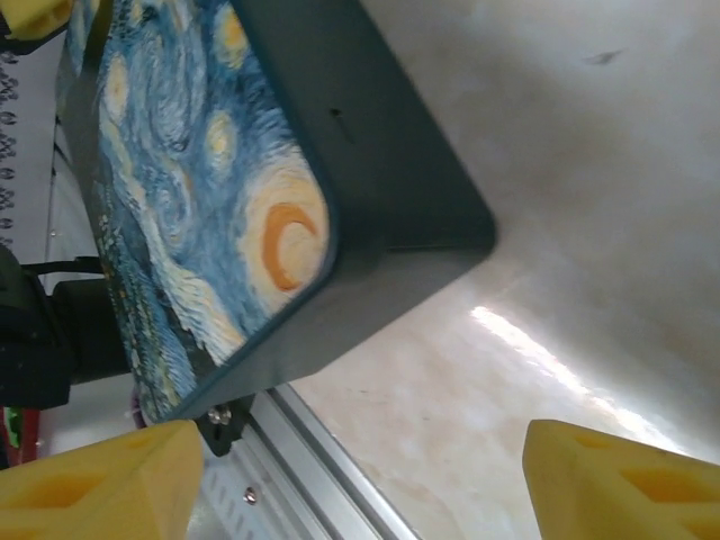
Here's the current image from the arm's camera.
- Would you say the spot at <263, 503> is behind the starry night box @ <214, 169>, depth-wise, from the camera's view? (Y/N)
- Y
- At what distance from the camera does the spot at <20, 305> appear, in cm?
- 20.9 centimetres
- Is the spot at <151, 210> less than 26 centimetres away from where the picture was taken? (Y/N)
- Y
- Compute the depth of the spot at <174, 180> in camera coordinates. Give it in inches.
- 5.2 inches
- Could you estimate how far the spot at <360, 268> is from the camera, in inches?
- 3.8 inches
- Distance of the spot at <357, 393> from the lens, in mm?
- 191 millimetres
